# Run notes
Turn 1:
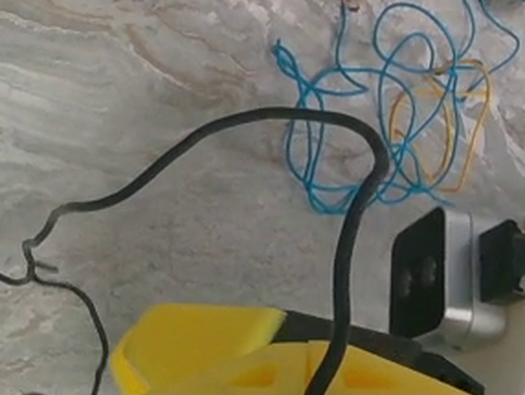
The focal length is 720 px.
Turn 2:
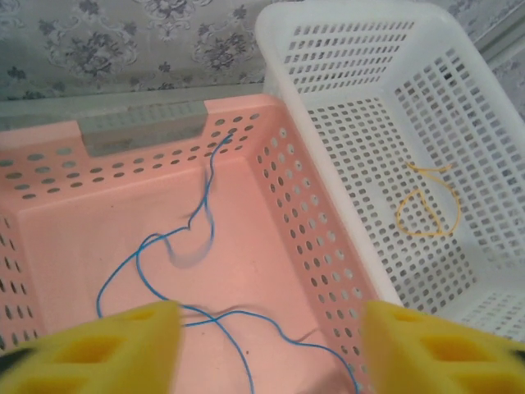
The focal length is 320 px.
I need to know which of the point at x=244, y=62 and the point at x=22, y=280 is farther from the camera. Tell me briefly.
I'd go with the point at x=244, y=62.
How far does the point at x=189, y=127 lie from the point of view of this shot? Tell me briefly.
It's roughly 0.230 meters from the lens.
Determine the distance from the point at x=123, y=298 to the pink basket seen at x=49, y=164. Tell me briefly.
About 0.106 meters.
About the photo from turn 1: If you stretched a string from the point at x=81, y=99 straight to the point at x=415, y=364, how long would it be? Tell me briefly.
Best guess: 0.143 meters.
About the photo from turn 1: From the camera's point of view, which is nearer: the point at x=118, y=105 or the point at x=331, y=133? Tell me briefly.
The point at x=118, y=105 is nearer.
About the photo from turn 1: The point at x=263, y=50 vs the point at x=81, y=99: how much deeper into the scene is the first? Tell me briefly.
By about 0.061 meters.
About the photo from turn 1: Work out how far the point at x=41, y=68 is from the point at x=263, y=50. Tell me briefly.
Approximately 0.106 meters.
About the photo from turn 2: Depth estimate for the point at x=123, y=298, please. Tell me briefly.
The camera is 0.235 meters from the point at x=123, y=298.
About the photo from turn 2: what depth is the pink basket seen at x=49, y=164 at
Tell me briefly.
0.197 meters from the camera.
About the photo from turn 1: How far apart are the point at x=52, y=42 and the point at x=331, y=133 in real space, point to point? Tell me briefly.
roughly 0.150 meters
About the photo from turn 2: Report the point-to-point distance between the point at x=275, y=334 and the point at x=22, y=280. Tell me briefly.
My estimate is 0.185 meters.
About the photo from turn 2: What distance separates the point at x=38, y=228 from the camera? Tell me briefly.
I'd say 0.229 meters.
